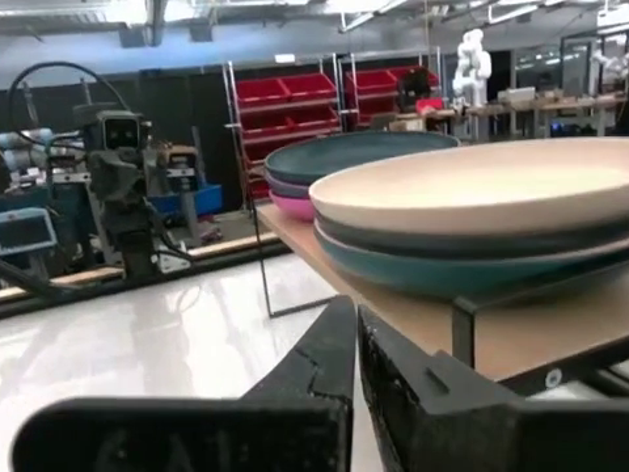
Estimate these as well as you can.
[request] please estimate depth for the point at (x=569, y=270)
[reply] Around 16.8 cm.
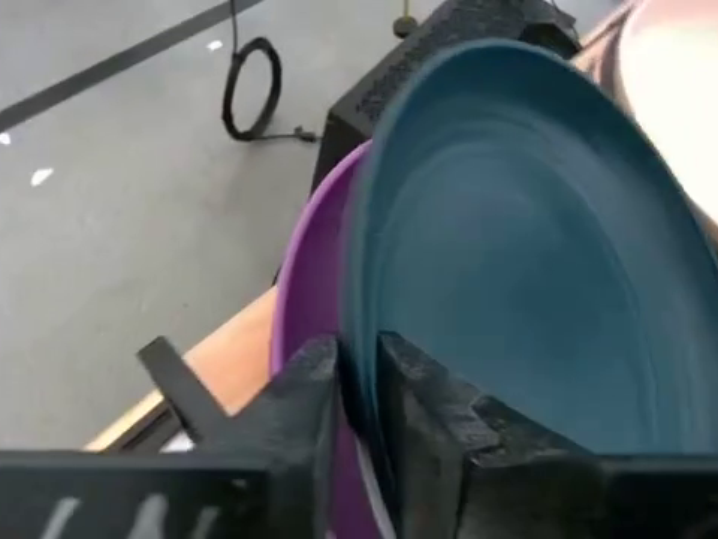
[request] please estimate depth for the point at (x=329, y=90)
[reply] Around 154.0 cm.
